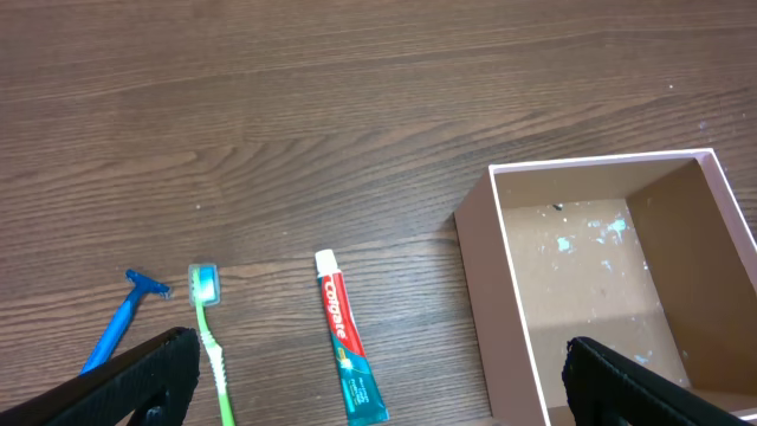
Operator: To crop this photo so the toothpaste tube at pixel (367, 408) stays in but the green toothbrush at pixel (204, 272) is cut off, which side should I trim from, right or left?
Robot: Left
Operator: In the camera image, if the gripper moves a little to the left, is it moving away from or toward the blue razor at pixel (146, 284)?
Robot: Toward
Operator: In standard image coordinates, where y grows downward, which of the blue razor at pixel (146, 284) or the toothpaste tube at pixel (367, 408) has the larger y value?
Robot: The toothpaste tube
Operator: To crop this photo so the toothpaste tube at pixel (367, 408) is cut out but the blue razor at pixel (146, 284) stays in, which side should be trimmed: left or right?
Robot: Right
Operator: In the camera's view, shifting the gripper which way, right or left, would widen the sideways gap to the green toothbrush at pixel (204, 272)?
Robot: Right
